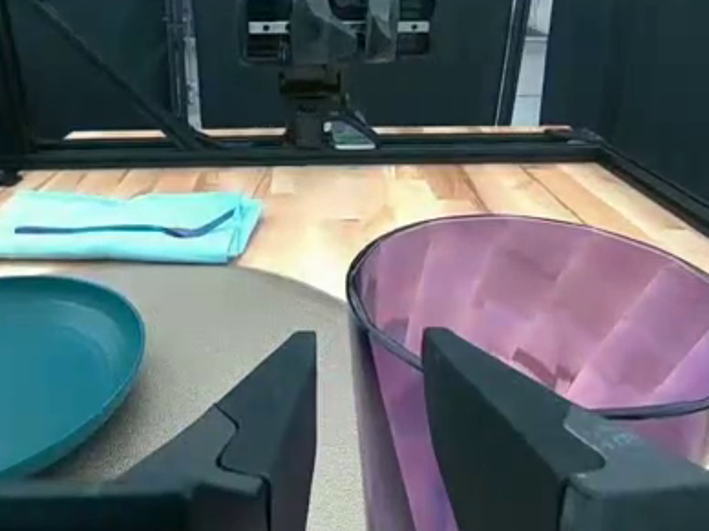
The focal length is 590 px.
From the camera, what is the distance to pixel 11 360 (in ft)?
1.16

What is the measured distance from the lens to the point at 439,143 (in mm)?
803

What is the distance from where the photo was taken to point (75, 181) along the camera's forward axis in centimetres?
67.3

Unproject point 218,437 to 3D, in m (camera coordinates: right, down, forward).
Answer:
(-0.015, 0.019, 0.065)

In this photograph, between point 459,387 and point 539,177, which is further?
point 539,177

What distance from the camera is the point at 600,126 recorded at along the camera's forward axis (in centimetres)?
163.0

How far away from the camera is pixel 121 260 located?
1.624 feet

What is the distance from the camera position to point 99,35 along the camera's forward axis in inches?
52.89

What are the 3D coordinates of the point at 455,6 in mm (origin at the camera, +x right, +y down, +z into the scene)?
(241, -624, 1425)

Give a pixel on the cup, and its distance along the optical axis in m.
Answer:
[554, 329], 0.178 m

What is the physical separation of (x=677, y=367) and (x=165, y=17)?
1.44 m

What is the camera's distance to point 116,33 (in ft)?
4.43

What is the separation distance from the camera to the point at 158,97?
4.682ft

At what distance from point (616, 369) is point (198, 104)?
4.827 ft

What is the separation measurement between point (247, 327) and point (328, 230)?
17.3 centimetres

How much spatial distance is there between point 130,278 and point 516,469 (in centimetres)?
44.7

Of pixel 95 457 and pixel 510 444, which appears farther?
pixel 95 457
